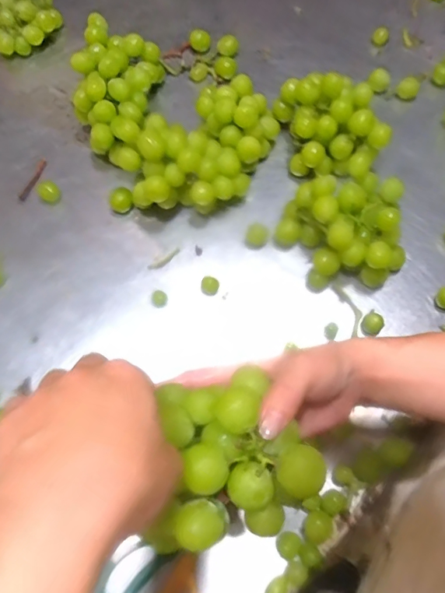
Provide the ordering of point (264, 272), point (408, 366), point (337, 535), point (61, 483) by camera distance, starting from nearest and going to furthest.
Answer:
point (61, 483) → point (408, 366) → point (337, 535) → point (264, 272)

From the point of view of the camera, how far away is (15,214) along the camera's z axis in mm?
574

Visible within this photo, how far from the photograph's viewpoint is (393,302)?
0.511m

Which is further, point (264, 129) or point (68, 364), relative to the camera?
point (264, 129)

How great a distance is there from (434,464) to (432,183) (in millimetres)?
352

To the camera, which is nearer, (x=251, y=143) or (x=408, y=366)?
(x=408, y=366)

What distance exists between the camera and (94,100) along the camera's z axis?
0.549 m

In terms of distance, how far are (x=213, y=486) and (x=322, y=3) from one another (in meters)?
0.702

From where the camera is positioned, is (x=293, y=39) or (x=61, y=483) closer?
(x=61, y=483)

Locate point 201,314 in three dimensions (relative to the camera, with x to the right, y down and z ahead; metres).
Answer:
(-0.023, 0.020, 0.515)

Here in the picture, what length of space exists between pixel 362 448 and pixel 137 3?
685 millimetres

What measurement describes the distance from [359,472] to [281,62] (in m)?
0.521

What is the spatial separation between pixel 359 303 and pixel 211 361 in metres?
0.172

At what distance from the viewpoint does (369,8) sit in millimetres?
689

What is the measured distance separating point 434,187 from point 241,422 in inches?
17.77

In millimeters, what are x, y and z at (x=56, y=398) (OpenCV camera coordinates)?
(-73, 45, 208)

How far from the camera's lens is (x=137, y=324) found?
1.673 feet

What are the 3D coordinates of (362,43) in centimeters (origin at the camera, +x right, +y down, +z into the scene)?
(19.8, -35.9, 66.9)

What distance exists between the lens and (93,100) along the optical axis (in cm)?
54.9

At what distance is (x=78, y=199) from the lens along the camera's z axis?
58.9cm

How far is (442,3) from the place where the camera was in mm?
680

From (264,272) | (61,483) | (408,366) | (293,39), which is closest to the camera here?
(61,483)

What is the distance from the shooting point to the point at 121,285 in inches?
20.91
